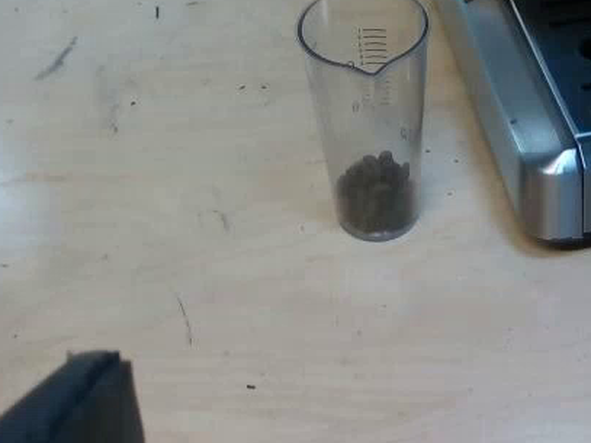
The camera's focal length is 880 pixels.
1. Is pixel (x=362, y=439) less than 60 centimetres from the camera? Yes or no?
yes
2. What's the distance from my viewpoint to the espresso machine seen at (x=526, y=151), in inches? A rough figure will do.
15
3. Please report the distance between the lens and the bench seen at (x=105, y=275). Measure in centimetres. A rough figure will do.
42
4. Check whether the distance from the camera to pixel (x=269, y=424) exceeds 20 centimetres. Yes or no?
yes
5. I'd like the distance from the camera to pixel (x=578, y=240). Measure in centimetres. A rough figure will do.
40
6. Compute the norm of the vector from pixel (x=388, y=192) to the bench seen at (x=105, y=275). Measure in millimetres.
140
